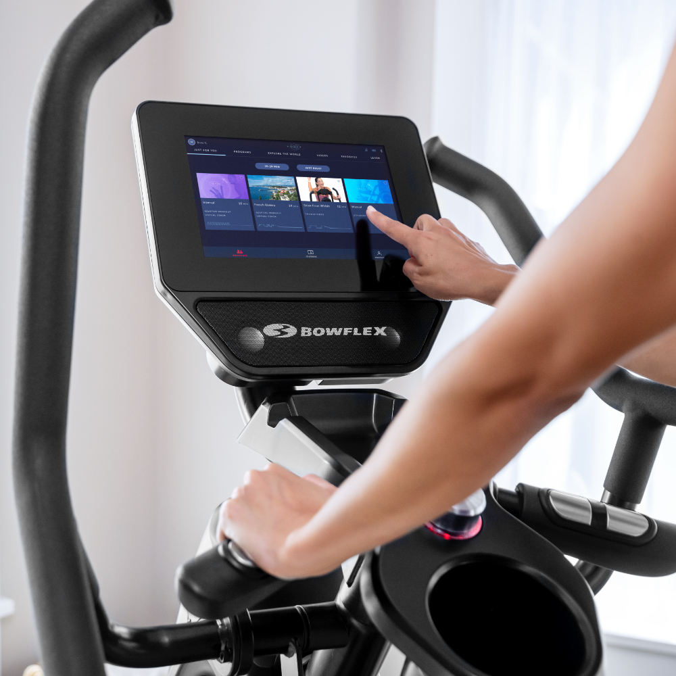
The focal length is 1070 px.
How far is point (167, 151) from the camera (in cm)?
110.5
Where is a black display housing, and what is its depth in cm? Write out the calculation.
Pixel: (276, 274)
Edges: (135, 145), (435, 331)
Size in pixels = sqrt((435 - 135)^2 + (331 - 145)^2) = 353 px
Physical size: about 36.5 cm
Distance from the camera = focal length * physical size / size in pixels = 1070 * 36.5 / 353 = 110.6 cm
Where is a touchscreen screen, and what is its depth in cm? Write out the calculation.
Pixel: (291, 199)
Edges: (193, 188), (398, 211)
Size in pixels = sqrt((398 - 193)^2 + (211 - 188)^2) = 206 px
Physical size: about 21.7 cm
Distance from the camera = focal length * physical size / size in pixels = 1070 * 21.7 / 206 = 112.7 cm
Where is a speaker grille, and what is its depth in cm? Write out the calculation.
Pixel: (320, 330)
Edges: (205, 320), (428, 332)
Size in pixels = sqrt((428 - 205)^2 + (332 - 320)^2) = 223 px
Physical size: about 23.0 cm
Distance from the camera = focal length * physical size / size in pixels = 1070 * 23.0 / 223 = 110.4 cm
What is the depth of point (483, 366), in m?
0.69
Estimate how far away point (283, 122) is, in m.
1.17
